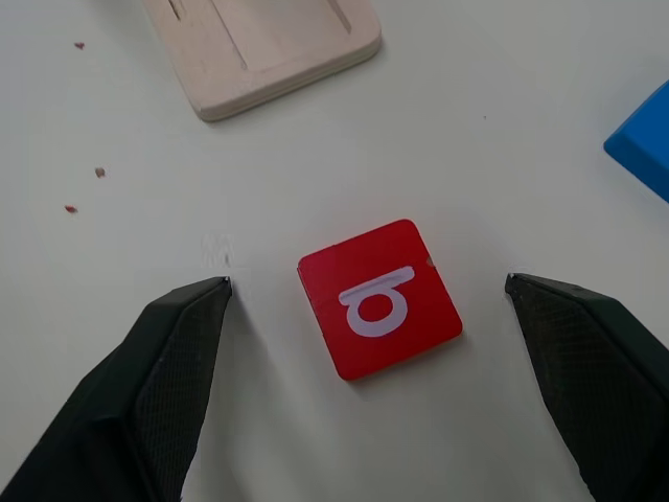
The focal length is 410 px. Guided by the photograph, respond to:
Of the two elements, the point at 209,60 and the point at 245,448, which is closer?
the point at 245,448

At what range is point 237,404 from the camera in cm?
9.7

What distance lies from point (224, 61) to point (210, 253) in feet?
0.187

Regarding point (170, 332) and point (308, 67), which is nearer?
point (170, 332)

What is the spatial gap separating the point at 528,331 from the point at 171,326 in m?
0.072

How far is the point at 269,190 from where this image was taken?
11.4 centimetres

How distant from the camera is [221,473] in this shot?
0.093 metres

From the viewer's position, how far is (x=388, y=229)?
0.096m

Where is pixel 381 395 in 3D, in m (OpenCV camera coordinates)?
(0.012, 0.034, 0.098)

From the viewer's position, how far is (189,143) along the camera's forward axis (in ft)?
0.389

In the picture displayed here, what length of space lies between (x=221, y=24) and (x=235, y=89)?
23 mm

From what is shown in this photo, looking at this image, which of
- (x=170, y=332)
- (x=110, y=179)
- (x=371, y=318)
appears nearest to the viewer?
(x=170, y=332)

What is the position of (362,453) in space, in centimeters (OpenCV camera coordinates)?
(0.8, 4.7, 9.5)

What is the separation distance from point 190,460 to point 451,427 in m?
0.057

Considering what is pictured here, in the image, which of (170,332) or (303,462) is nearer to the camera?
(170,332)

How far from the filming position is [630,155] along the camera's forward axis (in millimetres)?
111

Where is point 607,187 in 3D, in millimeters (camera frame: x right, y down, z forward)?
(78, -18, 115)

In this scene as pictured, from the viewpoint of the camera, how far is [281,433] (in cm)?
9.6

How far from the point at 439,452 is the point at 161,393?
6.4 cm

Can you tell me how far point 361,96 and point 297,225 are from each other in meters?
0.045

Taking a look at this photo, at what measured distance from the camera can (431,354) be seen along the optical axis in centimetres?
10.0

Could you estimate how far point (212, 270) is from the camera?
0.107 metres

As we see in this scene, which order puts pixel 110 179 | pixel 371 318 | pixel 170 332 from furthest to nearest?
pixel 110 179 → pixel 371 318 → pixel 170 332
